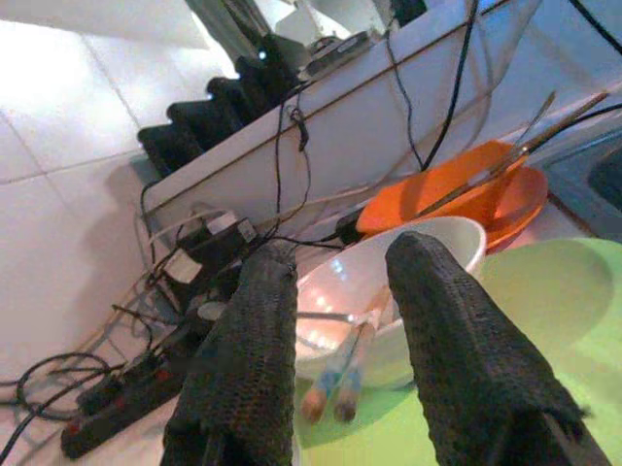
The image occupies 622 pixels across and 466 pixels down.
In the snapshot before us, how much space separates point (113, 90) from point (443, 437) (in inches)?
39.22

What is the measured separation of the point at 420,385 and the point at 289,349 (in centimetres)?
2.6

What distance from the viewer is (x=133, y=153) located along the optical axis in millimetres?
841

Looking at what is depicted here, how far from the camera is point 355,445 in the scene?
223mm

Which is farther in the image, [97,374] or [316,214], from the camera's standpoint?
[316,214]

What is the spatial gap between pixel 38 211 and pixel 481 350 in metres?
0.726

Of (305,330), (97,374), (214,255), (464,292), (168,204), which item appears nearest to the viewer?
(464,292)

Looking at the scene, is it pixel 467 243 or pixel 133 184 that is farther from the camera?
pixel 133 184

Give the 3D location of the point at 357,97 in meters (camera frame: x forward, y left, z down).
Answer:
(0.581, -0.065, -0.207)

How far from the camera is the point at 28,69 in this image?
70.9 centimetres

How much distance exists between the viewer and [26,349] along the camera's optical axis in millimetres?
530

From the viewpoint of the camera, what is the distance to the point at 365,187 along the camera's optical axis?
62.1cm

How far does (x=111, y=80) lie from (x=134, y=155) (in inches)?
7.66

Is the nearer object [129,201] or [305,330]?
[305,330]

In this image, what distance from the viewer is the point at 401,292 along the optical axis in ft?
0.292

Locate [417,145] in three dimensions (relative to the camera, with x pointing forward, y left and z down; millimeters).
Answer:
(580, -154, -136)

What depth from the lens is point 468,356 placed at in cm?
6.2

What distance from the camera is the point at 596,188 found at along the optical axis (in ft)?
1.249

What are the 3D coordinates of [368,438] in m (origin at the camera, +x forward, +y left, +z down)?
(0.223, -0.032, 0.114)

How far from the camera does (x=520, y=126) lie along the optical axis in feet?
1.774

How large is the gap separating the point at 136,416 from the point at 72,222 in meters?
0.377

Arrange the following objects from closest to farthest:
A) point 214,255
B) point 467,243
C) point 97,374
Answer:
point 467,243 < point 97,374 < point 214,255

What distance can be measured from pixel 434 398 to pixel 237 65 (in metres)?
0.716
